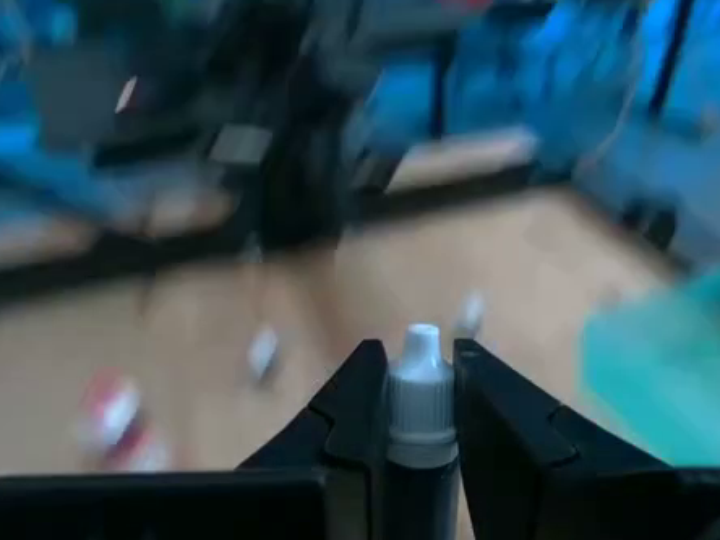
greater camera distance (pixel (545,54), the small food coloring bottle located at (420,402)): Pixel (545,54)
pixel (566,91) minus pixel (146,292) depth: 270.7 cm
larger camera distance pixel (388,42) or the whitish cap located at (420,368): Pixel (388,42)
which farther pixel (680,49) or pixel (34,334): Pixel (680,49)
camera depth of pixel (49,80): 87.9 cm
spatial distance the whitish cap located at (420,368) to pixel (146,292): 51.7 cm
